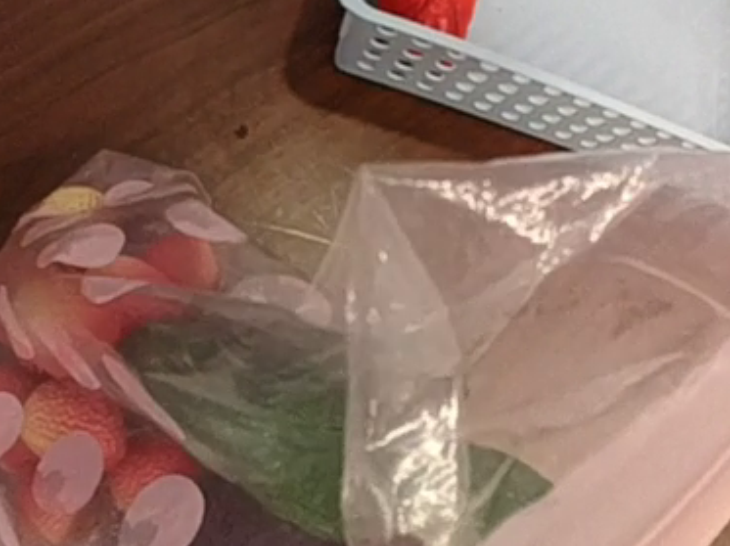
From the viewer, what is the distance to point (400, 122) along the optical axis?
0.318m

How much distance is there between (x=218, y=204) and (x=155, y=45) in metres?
0.086

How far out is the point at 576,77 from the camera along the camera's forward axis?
0.338 meters

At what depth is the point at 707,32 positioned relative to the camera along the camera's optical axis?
36.0cm

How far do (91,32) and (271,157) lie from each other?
11.2 centimetres

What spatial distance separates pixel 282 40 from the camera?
0.310 metres

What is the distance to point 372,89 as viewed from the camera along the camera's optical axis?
31.7 cm

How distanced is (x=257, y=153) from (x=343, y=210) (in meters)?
0.049

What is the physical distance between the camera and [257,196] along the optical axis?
0.302 meters

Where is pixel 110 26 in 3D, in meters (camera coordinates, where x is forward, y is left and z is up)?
(0.293, 0.127, 0.119)

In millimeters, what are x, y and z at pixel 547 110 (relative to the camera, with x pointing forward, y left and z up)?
(283, -82, 73)

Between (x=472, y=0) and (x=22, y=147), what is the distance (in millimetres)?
226

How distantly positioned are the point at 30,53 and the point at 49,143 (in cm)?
4.9

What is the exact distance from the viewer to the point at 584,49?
340 mm

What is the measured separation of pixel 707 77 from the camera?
1.171 feet

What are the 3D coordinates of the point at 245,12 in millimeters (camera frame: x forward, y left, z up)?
(307, 60, 129)

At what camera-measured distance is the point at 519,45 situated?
332 millimetres

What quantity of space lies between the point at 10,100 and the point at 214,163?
0.354 ft
